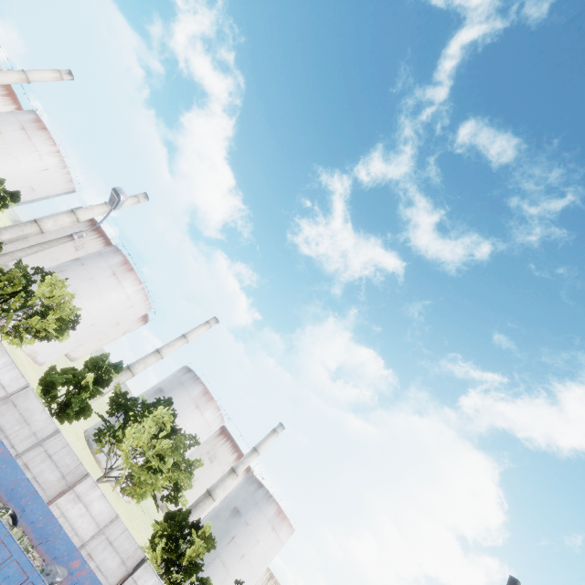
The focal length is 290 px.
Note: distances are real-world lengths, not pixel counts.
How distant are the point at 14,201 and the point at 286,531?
2388 inches

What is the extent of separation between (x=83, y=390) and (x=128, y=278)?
98.1 feet

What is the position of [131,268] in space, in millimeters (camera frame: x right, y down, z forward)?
(-26096, -3918, 47312)

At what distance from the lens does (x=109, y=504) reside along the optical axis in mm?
17062

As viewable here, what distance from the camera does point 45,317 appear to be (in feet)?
67.1

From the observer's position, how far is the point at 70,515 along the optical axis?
16125 mm

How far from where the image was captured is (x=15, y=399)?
52.1 feet

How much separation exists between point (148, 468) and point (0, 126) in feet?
176

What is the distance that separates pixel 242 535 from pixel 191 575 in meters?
37.3

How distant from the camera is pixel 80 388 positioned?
20859mm

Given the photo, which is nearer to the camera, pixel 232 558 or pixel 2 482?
pixel 2 482

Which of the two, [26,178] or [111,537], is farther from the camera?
[26,178]

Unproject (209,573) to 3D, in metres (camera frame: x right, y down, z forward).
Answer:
(-12.65, 42.97, 44.72)

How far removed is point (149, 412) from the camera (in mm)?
22234

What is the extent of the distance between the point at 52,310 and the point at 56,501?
449 inches

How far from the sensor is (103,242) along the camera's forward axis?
79.5 metres

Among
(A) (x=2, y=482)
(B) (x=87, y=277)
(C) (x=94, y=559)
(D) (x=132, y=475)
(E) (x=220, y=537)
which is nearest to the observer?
(A) (x=2, y=482)

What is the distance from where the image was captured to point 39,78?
4744 cm

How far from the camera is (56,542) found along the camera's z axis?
13.7m

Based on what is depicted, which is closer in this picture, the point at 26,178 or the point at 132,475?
the point at 132,475

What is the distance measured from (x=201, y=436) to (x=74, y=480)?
3533 centimetres

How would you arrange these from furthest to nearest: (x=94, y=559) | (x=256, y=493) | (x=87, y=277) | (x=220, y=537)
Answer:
(x=256, y=493) > (x=220, y=537) > (x=87, y=277) > (x=94, y=559)

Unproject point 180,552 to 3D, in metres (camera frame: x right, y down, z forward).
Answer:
(-7.60, 17.64, 19.84)
